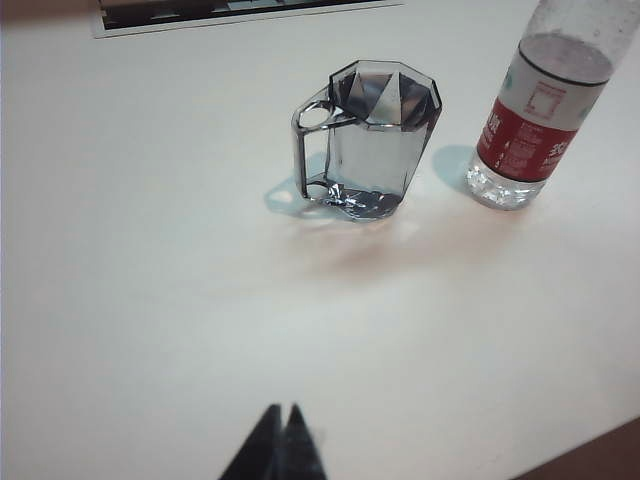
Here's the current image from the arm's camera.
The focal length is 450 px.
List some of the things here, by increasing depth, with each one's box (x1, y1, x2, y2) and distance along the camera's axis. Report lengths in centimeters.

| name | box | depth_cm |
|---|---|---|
| plastic water bottle | [467, 0, 640, 210] | 29.5 |
| clear glass mug | [292, 61, 442, 220] | 37.3 |

